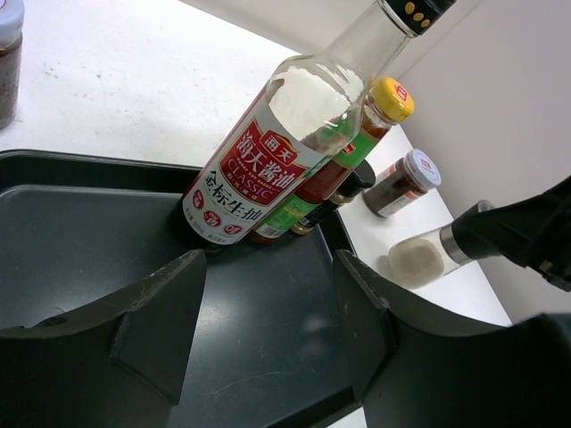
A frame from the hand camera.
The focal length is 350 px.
(1) How far is it from the fingertips to the sauce bottle located at column 387, row 104? No need to be exact. Tell me briefly.
Solution: Around 0.15 metres to the sauce bottle located at column 387, row 104.
(2) How much do the fingers need to go left or right to get in line with the black tray located at column 86, row 231? No need to be exact. Tell me briefly.
Solution: Estimate: 0.14 metres left.
(3) The black tray located at column 86, row 231: still ahead of the fingertips after they advance 0.055 metres in the direction they face? Write 1 for yes and 0 for no.
Solution: 1
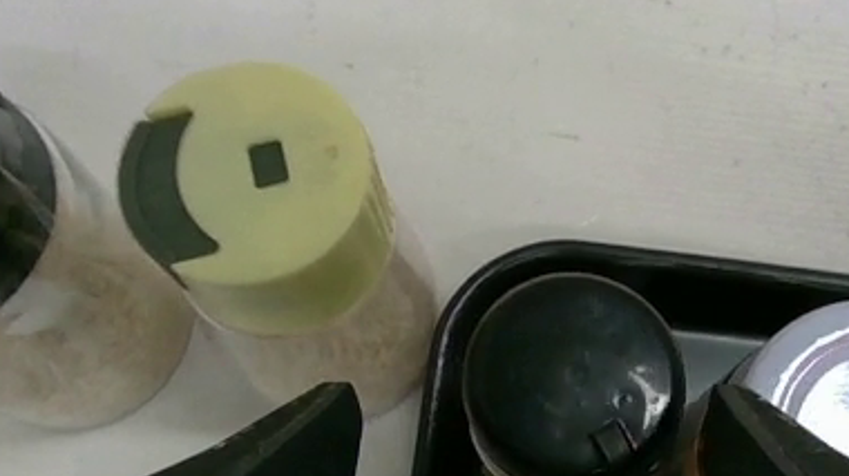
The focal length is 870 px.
(4) How far is it from the fingertips to the white-lidded jar located at column 253, row 195? No need to be exact. Tell me briefly.
Solution: Around 0.07 metres to the white-lidded jar located at column 253, row 195.
